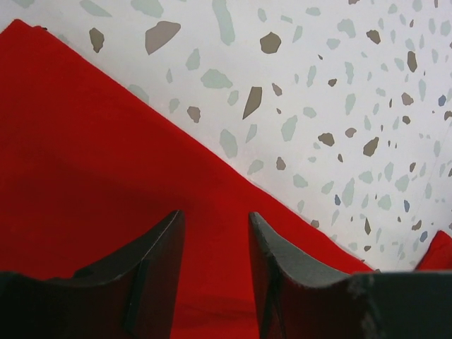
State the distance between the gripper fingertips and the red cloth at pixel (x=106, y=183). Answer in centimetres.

6.4 cm

